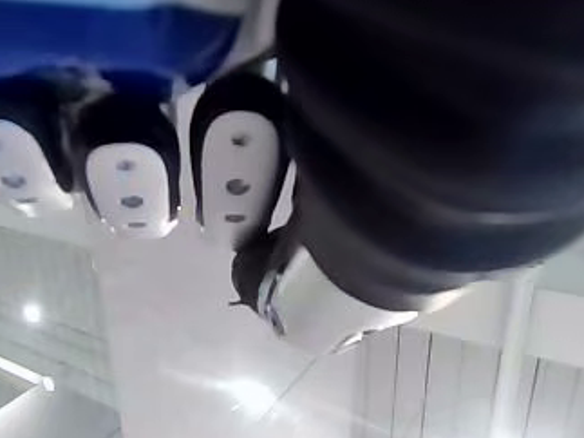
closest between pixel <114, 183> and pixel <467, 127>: pixel <467, 127>
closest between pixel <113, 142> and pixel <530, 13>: pixel <530, 13>
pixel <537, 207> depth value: 76 mm
